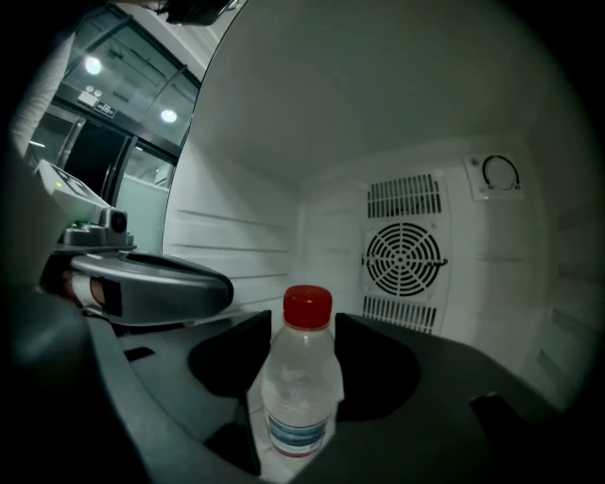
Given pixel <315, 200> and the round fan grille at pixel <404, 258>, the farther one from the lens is pixel <315, 200>.
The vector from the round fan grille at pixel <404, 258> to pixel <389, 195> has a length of 80 mm.
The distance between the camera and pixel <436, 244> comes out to 115 mm.
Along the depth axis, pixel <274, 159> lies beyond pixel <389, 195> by 31 mm.
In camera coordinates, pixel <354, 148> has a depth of 154 mm.
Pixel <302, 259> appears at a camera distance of 255 mm.
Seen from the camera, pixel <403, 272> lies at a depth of 136 mm.
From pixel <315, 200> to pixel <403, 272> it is 176 mm.
